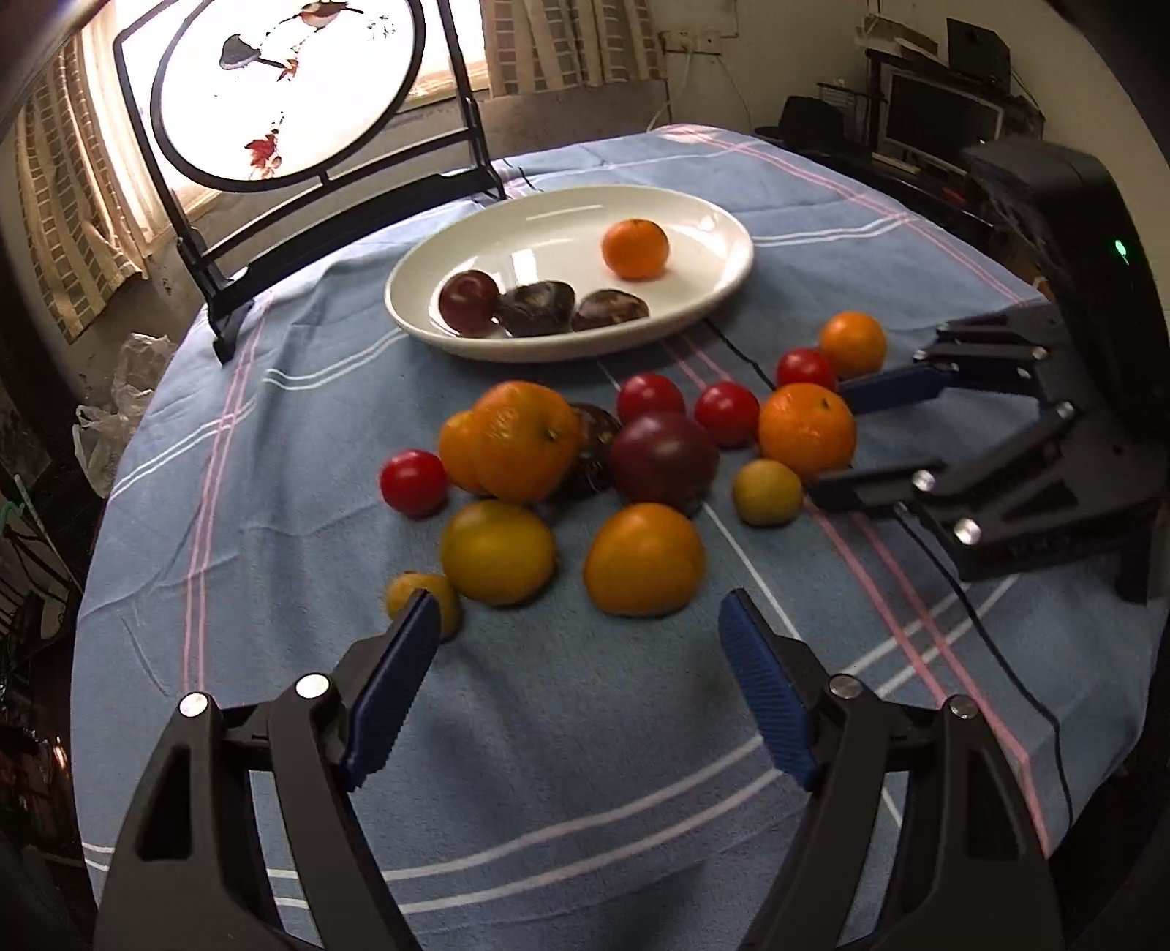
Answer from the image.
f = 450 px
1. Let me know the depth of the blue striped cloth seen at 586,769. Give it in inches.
4.8 inches
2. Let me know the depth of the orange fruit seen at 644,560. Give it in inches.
5.3 inches
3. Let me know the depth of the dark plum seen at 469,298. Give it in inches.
9.3 inches
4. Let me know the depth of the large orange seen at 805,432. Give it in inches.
6.2 inches
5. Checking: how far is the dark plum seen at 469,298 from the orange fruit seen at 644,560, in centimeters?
18.3 centimeters
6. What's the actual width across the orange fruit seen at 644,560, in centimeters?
3.9 centimeters
